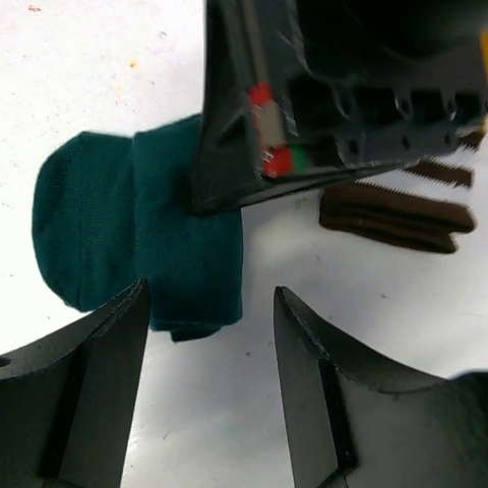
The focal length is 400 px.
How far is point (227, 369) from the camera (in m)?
0.194
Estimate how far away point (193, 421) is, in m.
0.192
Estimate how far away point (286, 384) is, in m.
0.118
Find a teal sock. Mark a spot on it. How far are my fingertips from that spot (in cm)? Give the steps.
Where the fingertips would meet: pixel (211, 294), depth ≈ 14.9 cm
Teal sock: pixel (114, 224), depth ≈ 18.2 cm
Forward = object depth - fingertip depth = 18.2 - 14.9 = 3.3 cm
Right of the fingertips ≈ -4.6 cm
Down from the fingertips ≈ -2.8 cm
Total distance = √(forward² + right² + down²) = √(3.3² + (-4.6)² + (-2.8)²) = 6.3 cm
